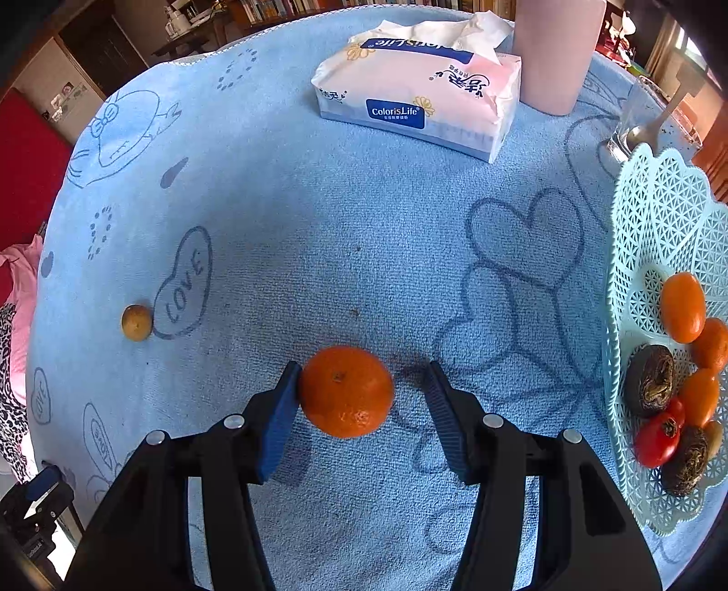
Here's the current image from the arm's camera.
**Distance of point (299, 433) from the lens? (in millimeters)**
Approximately 126 mm.

**How far does the camera sit from point (498, 371)? (in millimeters)**
It's roughly 116 mm from the lens.

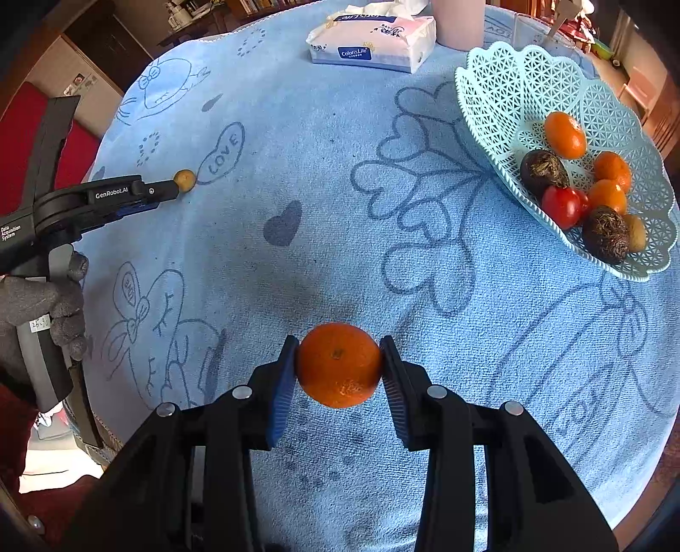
**Distance of point (130, 387) from the lens? (in millimeters)**
Approximately 199 mm.

**How far does the camera sit from point (134, 381)? (in millimeters)**
It's roughly 198 mm from the lens.

